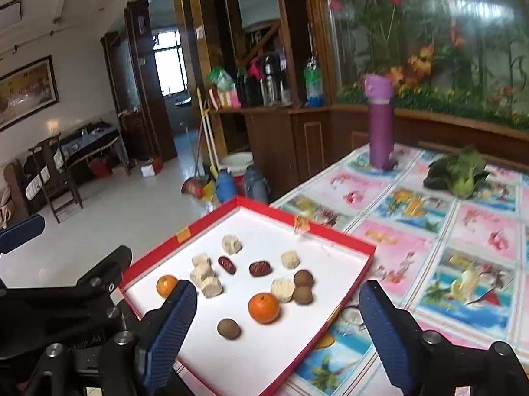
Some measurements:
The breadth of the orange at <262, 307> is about 3 cm.
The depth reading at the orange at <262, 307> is 26 cm.
